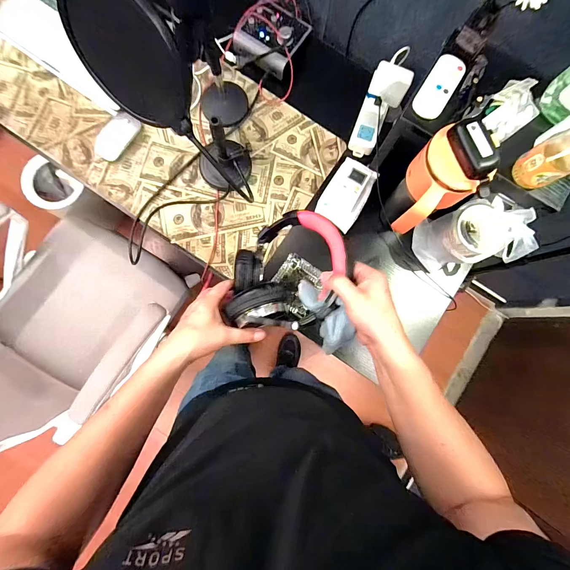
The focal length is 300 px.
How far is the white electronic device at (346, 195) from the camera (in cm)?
63.5
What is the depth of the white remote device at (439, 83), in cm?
49.0
